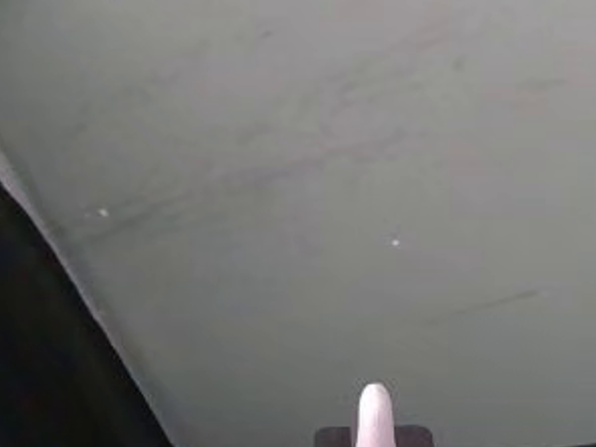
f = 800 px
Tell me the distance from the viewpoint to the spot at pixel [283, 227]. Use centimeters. 84.0 centimeters
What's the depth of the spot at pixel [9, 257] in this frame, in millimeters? 934 millimeters
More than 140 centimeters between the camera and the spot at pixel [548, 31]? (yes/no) no
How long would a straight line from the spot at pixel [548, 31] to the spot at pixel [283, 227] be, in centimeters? 33.7 centimeters
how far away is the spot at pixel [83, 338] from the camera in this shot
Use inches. 37.6 inches
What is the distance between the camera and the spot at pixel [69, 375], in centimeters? 96.0 centimeters
